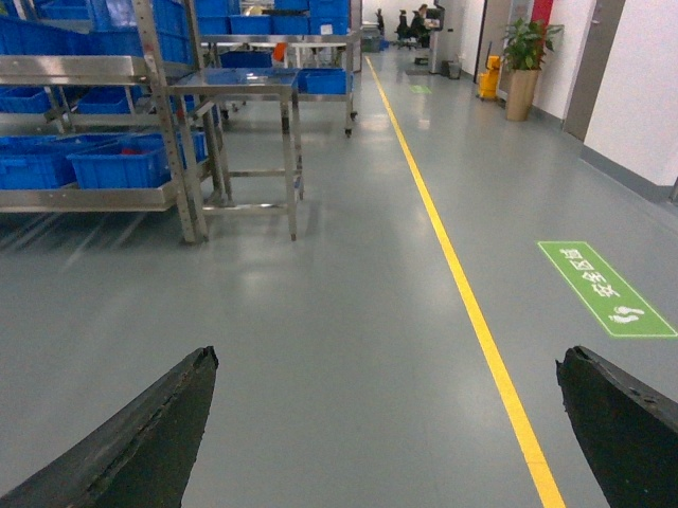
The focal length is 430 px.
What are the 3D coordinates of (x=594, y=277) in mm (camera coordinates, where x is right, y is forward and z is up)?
(1156, 1974, -68)

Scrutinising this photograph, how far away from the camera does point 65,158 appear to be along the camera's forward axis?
1.979m

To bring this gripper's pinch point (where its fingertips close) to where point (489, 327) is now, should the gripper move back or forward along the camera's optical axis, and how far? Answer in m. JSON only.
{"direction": "forward", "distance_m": 1.555}

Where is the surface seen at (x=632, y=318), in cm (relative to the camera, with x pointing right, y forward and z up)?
(115.6, 171.1, -22.2)

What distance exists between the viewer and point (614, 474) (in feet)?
0.274

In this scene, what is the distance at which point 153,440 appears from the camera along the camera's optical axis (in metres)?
0.072

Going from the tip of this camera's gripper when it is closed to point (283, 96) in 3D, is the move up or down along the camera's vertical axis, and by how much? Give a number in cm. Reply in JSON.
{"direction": "up", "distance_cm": 75.3}

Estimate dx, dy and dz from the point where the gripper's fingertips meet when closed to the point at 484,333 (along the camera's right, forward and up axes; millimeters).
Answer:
(518, 1523, -248)

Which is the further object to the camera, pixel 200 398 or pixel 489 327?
pixel 489 327

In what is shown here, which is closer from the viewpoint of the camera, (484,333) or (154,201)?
(484,333)

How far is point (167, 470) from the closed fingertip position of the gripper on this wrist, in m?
0.050

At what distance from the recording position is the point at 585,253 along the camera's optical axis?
2167 millimetres

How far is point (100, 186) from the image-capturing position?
1928 millimetres

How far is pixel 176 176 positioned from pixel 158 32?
0.677 meters

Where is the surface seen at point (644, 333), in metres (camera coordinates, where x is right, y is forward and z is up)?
(1.143, 1.625, -0.272)

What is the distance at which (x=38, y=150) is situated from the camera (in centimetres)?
225.1

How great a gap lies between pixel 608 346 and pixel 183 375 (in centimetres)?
180.7

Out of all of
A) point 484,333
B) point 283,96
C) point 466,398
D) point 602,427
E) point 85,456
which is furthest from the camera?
point 283,96

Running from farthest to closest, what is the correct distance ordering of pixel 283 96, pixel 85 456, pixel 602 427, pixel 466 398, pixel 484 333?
pixel 283 96
pixel 484 333
pixel 466 398
pixel 602 427
pixel 85 456

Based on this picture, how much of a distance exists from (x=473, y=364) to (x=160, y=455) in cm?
151.8

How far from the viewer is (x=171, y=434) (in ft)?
0.256

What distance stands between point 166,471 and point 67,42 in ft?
8.519

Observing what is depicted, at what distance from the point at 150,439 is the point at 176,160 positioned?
2.116 meters

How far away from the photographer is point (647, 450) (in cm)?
7.6

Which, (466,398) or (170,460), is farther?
(466,398)

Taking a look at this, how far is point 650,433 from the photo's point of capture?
0.075 meters

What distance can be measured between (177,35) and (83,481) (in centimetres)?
259.7
